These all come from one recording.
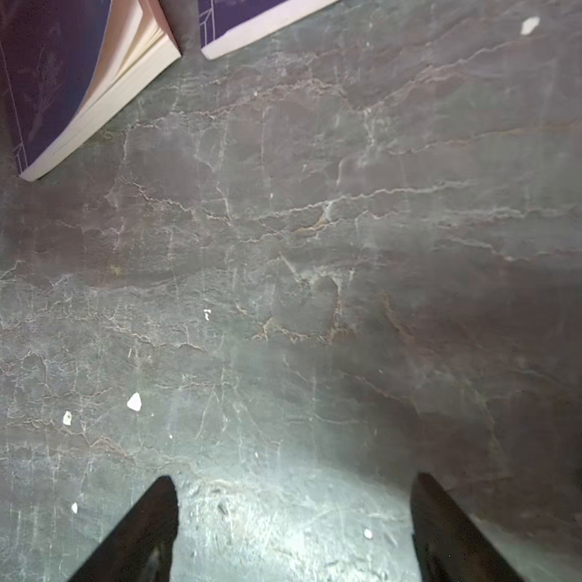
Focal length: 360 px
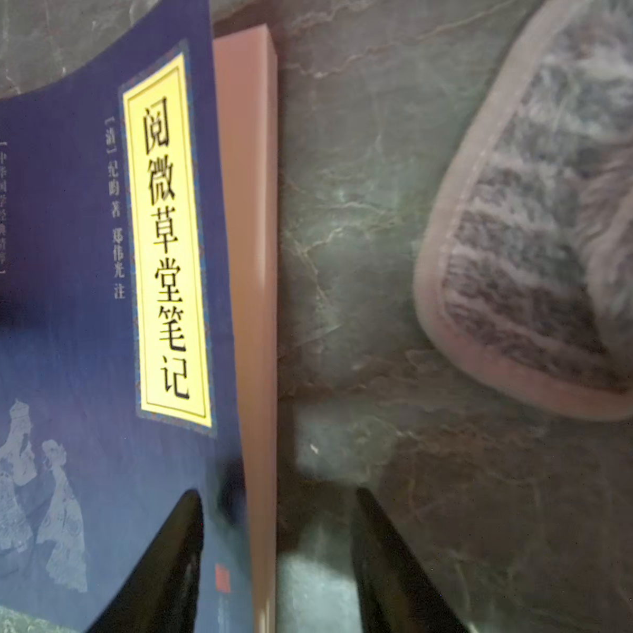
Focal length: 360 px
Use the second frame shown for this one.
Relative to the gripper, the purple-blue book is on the left.
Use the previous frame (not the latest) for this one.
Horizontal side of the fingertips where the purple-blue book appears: left
